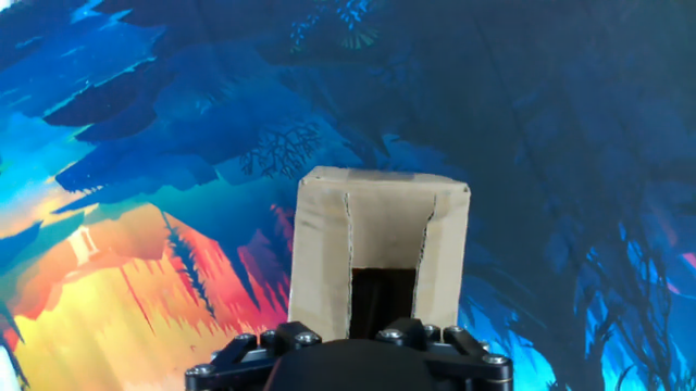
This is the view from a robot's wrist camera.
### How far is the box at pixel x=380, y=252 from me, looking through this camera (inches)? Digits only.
13.2

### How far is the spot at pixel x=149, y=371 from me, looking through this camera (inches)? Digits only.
18.6

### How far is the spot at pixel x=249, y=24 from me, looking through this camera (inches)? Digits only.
17.1

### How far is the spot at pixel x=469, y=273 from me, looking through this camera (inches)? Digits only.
18.2

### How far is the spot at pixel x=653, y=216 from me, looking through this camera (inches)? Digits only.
17.9

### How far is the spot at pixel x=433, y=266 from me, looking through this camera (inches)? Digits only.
12.0

